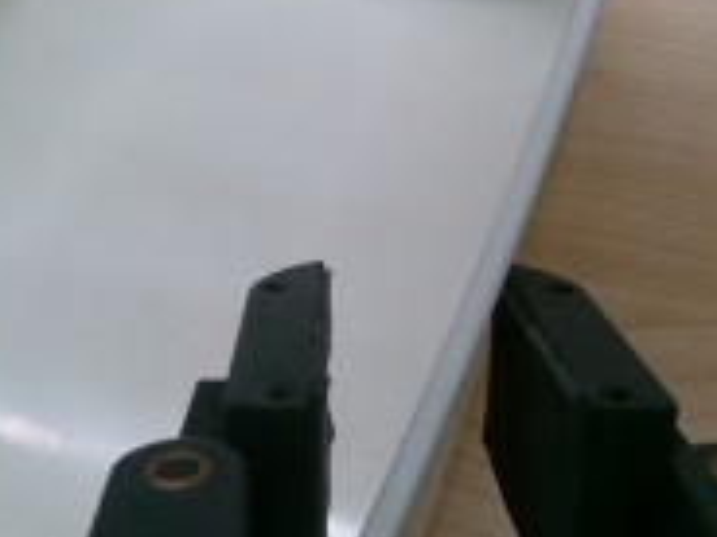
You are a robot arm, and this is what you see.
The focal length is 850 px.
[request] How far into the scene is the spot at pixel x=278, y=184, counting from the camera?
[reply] 0.224 metres
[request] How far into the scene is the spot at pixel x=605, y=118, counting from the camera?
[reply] 0.224 metres
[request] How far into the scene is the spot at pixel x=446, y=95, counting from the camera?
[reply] 0.237 metres
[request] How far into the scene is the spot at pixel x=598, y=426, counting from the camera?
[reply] 0.073 metres
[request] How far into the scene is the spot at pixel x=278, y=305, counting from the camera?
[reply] 0.093 metres
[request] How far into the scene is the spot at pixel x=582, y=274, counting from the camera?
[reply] 0.195 metres
